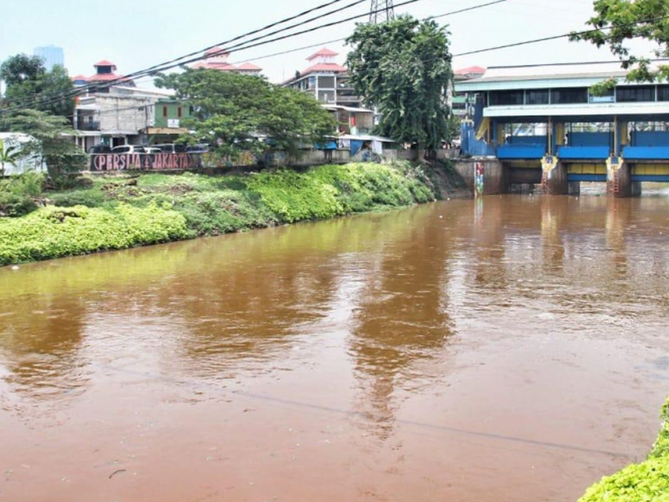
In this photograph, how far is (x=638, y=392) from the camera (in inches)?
448

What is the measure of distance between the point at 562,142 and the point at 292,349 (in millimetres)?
44128

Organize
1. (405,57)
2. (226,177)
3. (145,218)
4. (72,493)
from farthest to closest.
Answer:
(405,57) → (226,177) → (145,218) → (72,493)

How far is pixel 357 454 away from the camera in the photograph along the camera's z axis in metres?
9.30

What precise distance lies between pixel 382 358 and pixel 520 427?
370cm

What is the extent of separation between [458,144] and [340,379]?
53.4 m

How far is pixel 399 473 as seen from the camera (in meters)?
8.77

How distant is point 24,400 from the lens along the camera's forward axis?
449 inches

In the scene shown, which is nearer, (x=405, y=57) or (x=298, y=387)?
(x=298, y=387)

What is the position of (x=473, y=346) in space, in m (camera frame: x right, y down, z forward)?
(2.43, 1.68, 14.04)

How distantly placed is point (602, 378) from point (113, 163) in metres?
25.7

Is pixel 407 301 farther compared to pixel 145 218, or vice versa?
pixel 145 218

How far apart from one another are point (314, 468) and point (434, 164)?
144 feet

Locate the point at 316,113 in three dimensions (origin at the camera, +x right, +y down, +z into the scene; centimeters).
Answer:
(-86, -671, 3906)

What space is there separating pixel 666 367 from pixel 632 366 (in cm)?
49

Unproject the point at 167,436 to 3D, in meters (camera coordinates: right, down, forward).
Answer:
(-2.07, 2.29, 9.90)

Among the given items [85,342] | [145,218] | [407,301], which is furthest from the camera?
[145,218]

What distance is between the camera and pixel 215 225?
103 ft

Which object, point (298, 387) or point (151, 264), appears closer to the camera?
point (298, 387)

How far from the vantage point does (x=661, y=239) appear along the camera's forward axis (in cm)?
2977

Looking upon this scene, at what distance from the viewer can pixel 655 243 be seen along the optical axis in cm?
2870

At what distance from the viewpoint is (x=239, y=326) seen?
15.9m

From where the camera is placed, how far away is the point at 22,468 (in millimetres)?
8983
